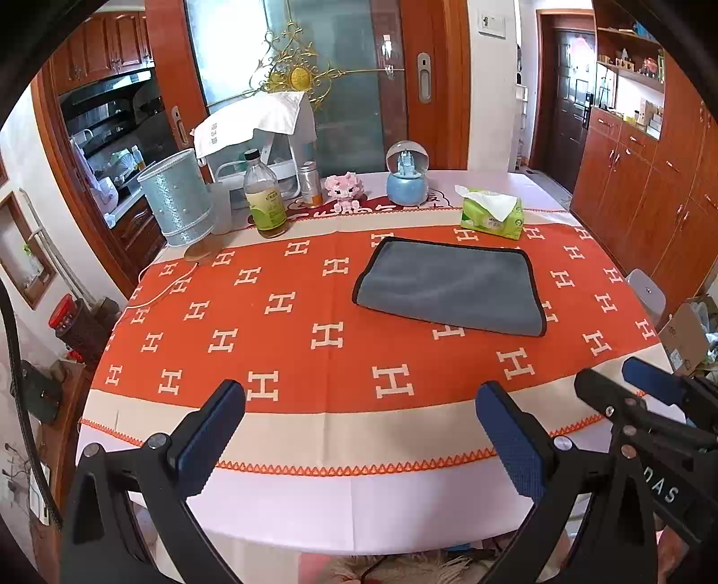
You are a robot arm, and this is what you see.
Query: Please tell me the depth of point column 481, row 348 as seen from the camera. [centimeters]
Result: Roughly 35.5 cm from the viewpoint.
Query: Tell me which of the green tissue box located at column 494, row 214 and the orange patterned tablecloth located at column 292, row 351 is more distant from the lens.
Result: Looks like the green tissue box.
Query: Depth estimate for the silver bin located at column 177, row 202, please. [centimeters]
Result: About 43.4 cm.
Query: What is the direct line distance between the silver bin located at column 177, row 202 and the orange patterned tablecloth located at column 292, row 351? [centimeters]
Result: 37.5 cm or so.
Query: Is the grey towel located at column 449, row 288 further away from the camera than the snow globe located at column 407, row 178?
Result: no
Query: What distance separates point column 274, row 359 from the camera? [centimeters]
Result: Looks like 37.9 cm.
Query: I need to know: is the bottle located at column 265, row 198 nearer the camera than point column 533, row 309 is?
Result: no
